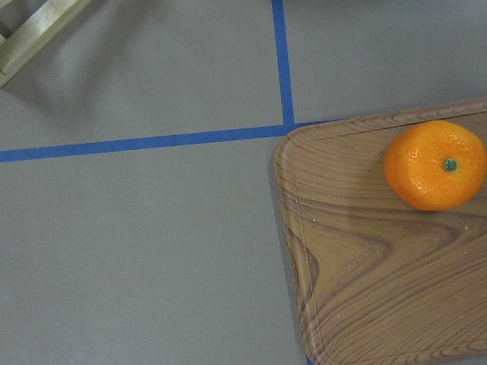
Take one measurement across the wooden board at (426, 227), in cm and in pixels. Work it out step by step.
Actual size ≈ 21.3 cm
Edge pixels: (408, 112), (448, 358)
Apparent size = √((448 - 408)² + (358 - 112)²) = 249 px
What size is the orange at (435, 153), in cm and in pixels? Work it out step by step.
Actual size ≈ 7.0 cm
Edge pixels: (435, 120), (435, 210)
Apparent size = 210 - 120 = 90 px
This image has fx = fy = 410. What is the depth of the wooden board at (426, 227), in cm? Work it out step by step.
Distance from the camera = focal length × actual size / apparent size = 410 × 21.3 / 249 = 35.1 cm
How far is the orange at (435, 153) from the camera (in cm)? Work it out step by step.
Distance from the camera = focal length × actual size / apparent size = 410 × 7.0 / 90 = 31.9 cm
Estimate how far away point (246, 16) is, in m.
0.38
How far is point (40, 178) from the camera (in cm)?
37.1
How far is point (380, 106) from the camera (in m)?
0.37
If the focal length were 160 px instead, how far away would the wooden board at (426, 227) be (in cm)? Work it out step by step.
Distance from the camera = focal length × actual size / apparent size = 160 × 21.3 / 249 = 13.7 cm
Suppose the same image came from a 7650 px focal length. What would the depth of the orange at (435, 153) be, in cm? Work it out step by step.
Distance from the camera = focal length × actual size / apparent size = 7650 × 7.0 / 90 = 595.0 cm
